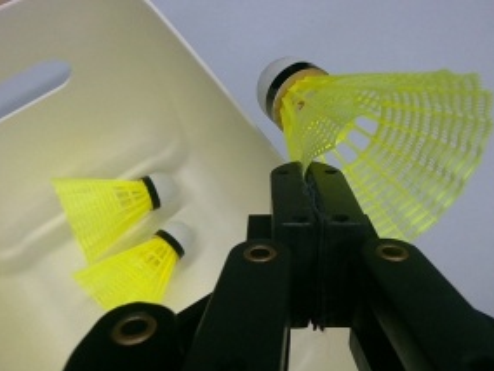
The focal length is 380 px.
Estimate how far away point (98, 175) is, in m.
0.297
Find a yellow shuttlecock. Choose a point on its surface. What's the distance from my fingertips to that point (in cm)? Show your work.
Where the fingertips would meet: at (310, 215), depth ≈ 11.2 cm
Yellow shuttlecock: at (106, 204), depth ≈ 25.6 cm
Forward = object depth − fingertip depth = 25.6 − 11.2 = 14.4 cm
Right of the fingertips ≈ -12.5 cm
Down from the fingertips ≈ -0.5 cm
Distance = √(forward² + right² + down²) = √(14.4² + (-12.5)² + (-0.5)²) = 19.1 cm
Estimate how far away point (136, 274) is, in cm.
24.9
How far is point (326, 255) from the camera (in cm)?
8.7
